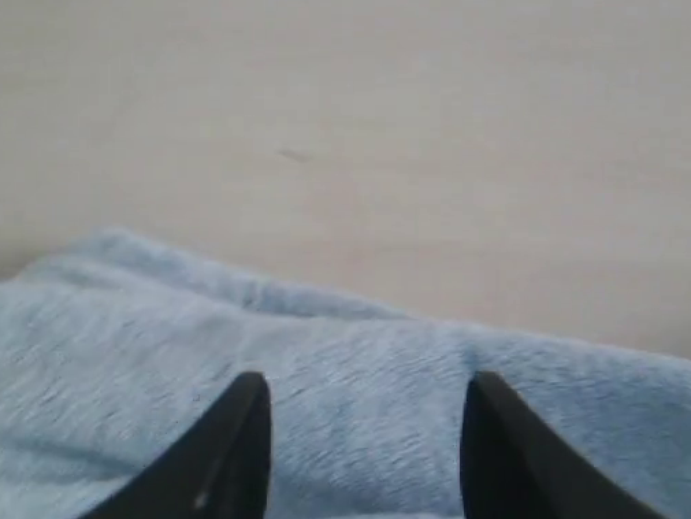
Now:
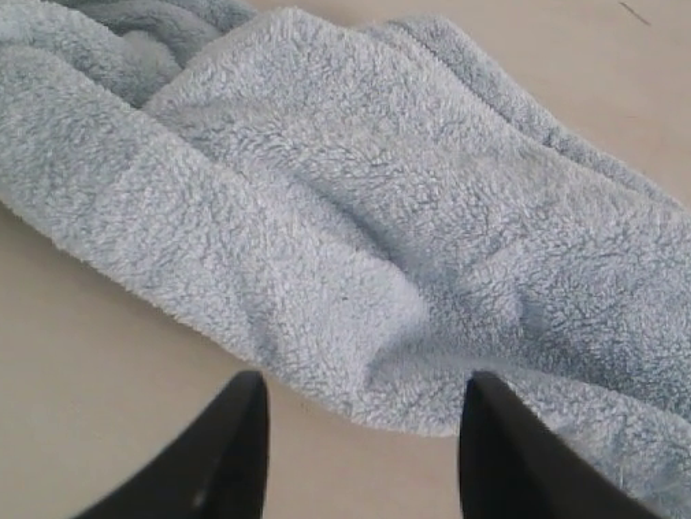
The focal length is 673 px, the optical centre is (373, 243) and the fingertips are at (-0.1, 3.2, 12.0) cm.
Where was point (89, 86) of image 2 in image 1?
out of view
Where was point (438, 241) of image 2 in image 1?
[141, 443]
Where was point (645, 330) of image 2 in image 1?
[370, 442]
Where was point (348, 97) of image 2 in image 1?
[13, 344]
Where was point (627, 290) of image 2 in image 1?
[336, 414]
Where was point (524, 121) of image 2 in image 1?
[222, 285]
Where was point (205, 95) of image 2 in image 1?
out of view
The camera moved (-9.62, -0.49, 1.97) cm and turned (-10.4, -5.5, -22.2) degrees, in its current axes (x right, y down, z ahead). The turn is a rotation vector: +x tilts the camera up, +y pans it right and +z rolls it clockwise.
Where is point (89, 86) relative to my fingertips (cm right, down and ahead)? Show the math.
Match in image 1: out of view, so can't triangulate
Depth by eye ~ 23.7 cm
Right of the camera ~ -9.9 cm
Down from the camera ~ -5.4 cm
Offset = (right, down, depth) - fingertips = (-9.9, -5.4, 23.7) - (-0.1, 3.2, 12.0) = (-9.8, -8.6, 11.7) cm
Is that point where the fingertips would close? no
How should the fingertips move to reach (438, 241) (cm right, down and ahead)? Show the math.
Match in image 1: (141, 443)
Lens distortion: small
Without the rotation = (141, 443) rotated by (10.4, 5.5, 22.2) degrees = (183, 231)
Shift in x = 183 - 438 = -255 px
Pixels from centre = 183 - 373 = -190 px
Depth = (focal length * move right - pixels from centre * move ahead) / shift = (673 * (-9.62) - (-190) * 1.97) / (-255) = (-6474.26 - (-374.3)) / (-255) = -6099.96 / (-255) = 23.9 cm
Right of the camera = (x - centre x) * depth / focal length = (438 - 373) * 23.9 / 673 = 2.3 cm
Down from the camera = (y - centre y) * depth / focal length = (241 - 243) * 23.9 / 673 = -0.1 cm
Offset = (right, down, depth) - fingertips = (2.3, -0.1, 23.9) - (-0.1, 3.2, 12.0) = (2.4, -3.3, 11.9) cm
Is that point where the fingertips would close? no
